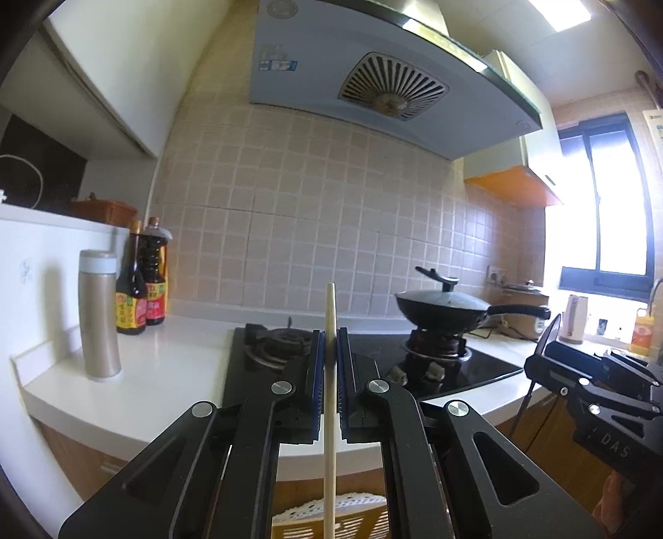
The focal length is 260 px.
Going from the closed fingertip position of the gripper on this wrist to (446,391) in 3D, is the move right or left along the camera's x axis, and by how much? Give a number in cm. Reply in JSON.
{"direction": "right", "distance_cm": 22.7}

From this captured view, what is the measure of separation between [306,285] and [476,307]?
0.526m

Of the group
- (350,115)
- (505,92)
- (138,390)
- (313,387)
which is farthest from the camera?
(350,115)

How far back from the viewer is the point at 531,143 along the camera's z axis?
0.694m

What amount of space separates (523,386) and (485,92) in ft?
2.597

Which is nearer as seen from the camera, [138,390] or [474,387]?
[138,390]

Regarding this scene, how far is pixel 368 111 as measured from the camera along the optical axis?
31.36 inches

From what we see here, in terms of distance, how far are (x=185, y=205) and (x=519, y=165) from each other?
1.204 m

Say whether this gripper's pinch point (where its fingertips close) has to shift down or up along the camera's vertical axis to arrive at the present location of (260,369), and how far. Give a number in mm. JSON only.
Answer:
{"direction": "down", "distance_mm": 145}

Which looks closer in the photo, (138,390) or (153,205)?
(138,390)

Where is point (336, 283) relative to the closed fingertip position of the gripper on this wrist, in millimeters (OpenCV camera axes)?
(16, -8, 740)

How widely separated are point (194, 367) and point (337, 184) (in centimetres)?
71.1

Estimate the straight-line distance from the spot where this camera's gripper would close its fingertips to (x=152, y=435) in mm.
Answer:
268

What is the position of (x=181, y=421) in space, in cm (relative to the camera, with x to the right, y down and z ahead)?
(-5.0, 4.8, 6.4)

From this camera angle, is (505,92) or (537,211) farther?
(537,211)

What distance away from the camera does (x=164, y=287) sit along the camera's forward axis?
593mm

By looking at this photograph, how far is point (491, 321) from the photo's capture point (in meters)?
1.048

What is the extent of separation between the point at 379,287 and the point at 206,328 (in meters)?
0.602

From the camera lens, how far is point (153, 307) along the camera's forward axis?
0.544 metres

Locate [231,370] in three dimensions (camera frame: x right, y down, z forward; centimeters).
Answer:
(-18.4, 17.4, 42.0)

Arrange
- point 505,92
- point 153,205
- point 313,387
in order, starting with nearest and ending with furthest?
1. point 313,387
2. point 505,92
3. point 153,205

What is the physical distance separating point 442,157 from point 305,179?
638mm

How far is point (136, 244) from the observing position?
471 millimetres

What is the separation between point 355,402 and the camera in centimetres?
8.2

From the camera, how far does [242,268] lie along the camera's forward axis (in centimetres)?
77.2

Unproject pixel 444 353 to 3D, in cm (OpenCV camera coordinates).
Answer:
(30.9, 21.2, 62.9)

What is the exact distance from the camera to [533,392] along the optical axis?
1.334 feet
